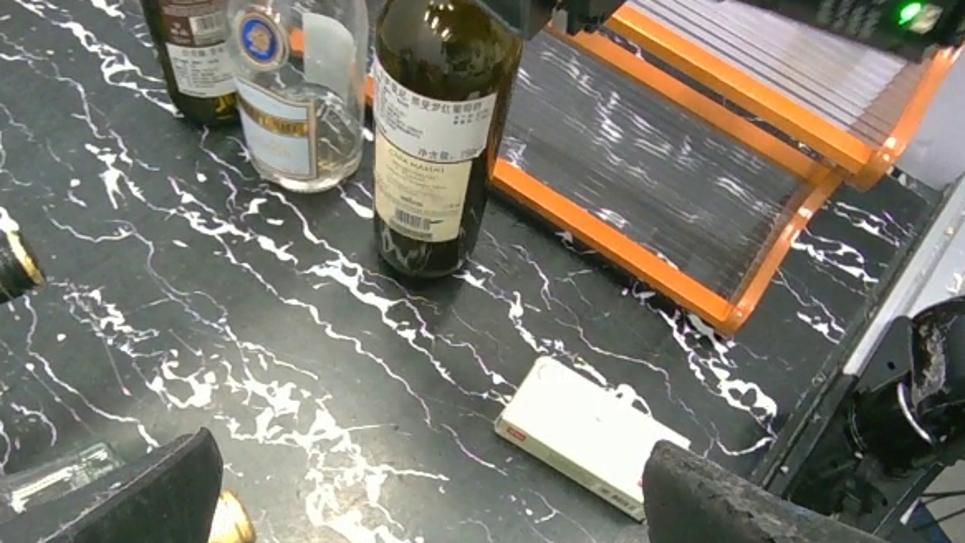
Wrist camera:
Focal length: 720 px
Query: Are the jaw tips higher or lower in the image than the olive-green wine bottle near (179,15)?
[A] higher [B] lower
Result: B
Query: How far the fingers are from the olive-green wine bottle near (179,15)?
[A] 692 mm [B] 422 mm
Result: B
